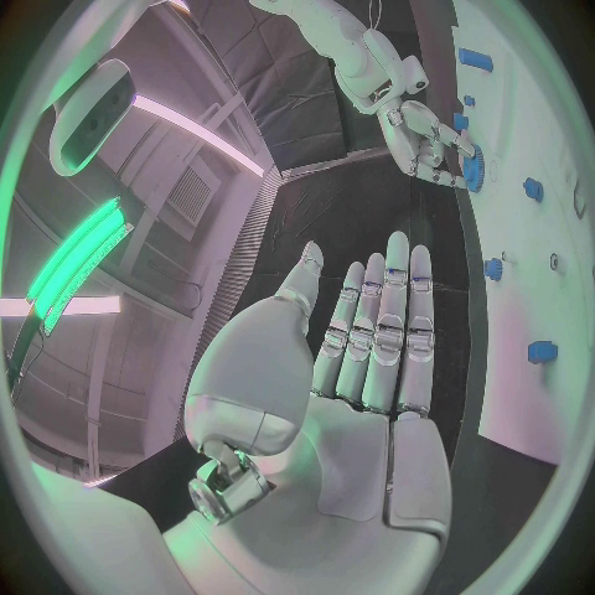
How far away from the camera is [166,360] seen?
1499 millimetres

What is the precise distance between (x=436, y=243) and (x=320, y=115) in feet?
3.296

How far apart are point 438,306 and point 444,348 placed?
0.463 feet

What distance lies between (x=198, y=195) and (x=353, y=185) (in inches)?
69.01

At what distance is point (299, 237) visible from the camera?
1.094 m

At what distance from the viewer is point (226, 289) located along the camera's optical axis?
1.480 metres

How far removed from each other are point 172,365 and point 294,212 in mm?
1812

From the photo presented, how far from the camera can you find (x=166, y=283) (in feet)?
5.080

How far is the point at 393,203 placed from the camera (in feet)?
2.520

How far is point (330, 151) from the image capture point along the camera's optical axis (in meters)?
1.096

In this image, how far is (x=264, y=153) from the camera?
2018 millimetres

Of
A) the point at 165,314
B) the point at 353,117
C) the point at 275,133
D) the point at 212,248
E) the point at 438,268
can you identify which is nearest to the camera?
the point at 438,268

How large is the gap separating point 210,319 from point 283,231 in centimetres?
98.7

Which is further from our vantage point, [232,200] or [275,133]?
[232,200]

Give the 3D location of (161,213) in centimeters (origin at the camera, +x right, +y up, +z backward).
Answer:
(-150.1, 76.1, -136.8)

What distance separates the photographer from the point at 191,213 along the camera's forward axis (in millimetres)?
1637

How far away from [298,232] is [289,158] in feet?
1.959

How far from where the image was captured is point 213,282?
1.658m

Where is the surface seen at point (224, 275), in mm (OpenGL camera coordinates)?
(-750, 204, -1578)

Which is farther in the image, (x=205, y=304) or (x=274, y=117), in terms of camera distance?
(x=205, y=304)

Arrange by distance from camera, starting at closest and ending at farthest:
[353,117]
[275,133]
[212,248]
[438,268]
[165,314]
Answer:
[438,268]
[353,117]
[275,133]
[165,314]
[212,248]

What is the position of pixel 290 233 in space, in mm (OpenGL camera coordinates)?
(-64, 386, -1156)

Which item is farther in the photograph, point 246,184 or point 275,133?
point 246,184
